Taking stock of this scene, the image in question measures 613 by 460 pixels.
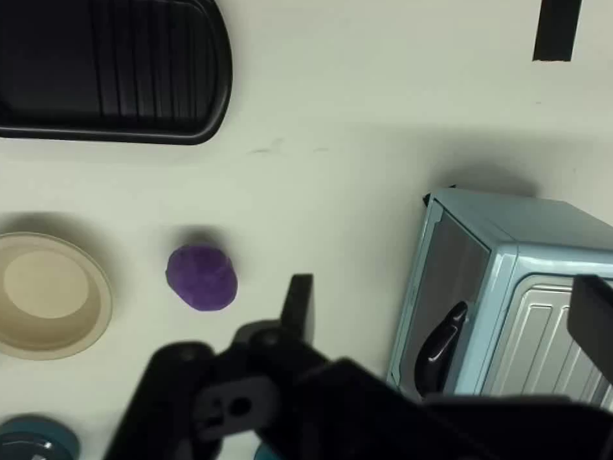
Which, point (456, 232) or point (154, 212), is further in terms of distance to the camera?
point (154, 212)

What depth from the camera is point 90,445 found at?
26.47 inches

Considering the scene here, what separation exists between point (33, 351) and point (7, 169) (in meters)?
0.205

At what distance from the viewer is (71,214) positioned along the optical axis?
0.549 m

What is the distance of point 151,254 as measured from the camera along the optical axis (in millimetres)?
577

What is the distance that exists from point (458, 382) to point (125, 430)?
41.0 cm

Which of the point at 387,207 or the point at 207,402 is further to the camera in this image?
the point at 387,207

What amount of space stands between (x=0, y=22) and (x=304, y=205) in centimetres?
34.1

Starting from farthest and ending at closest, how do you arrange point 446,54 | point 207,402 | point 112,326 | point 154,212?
point 112,326 > point 154,212 > point 446,54 > point 207,402

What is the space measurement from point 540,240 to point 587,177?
0.252 metres

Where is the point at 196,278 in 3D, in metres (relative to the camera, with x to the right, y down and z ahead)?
(-0.118, 0.053, 0.526)

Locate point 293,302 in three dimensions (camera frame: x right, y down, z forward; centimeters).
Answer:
(-0.3, 2.0, 13.4)

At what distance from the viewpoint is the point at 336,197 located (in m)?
0.574

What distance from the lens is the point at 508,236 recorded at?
1.373 ft

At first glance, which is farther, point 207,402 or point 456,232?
point 456,232

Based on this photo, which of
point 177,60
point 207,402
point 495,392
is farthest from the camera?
point 177,60

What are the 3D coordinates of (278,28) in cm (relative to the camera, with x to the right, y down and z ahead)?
(-2.8, -20.9, 49.7)

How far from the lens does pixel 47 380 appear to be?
62.6cm

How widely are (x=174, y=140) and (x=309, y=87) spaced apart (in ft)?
0.506

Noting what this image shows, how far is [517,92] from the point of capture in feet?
1.797

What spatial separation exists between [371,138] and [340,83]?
0.073m

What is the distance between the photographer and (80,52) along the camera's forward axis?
48.2 centimetres

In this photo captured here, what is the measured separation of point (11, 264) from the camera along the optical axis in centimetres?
56.2
